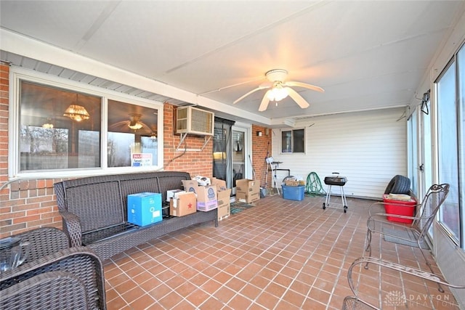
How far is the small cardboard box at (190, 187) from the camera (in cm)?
336.3
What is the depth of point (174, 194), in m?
3.172
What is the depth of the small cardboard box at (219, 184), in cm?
400.8
